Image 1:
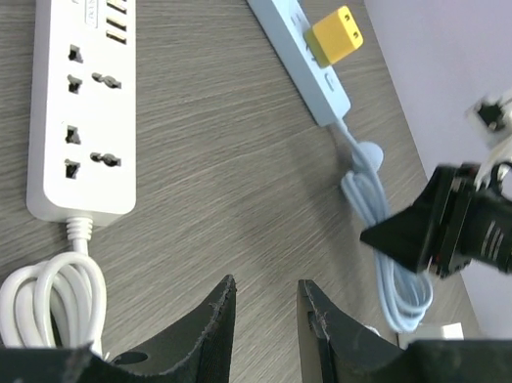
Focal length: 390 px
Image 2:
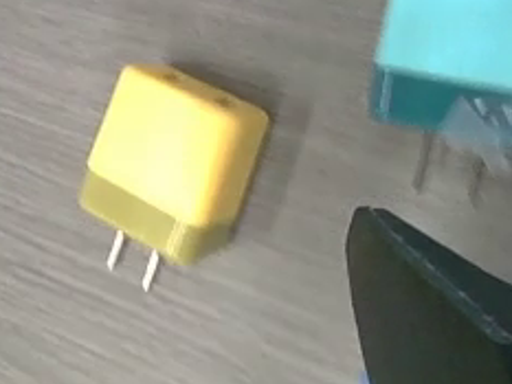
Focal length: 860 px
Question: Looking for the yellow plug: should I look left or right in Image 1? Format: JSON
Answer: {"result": "right"}

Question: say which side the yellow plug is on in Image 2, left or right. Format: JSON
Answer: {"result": "left"}

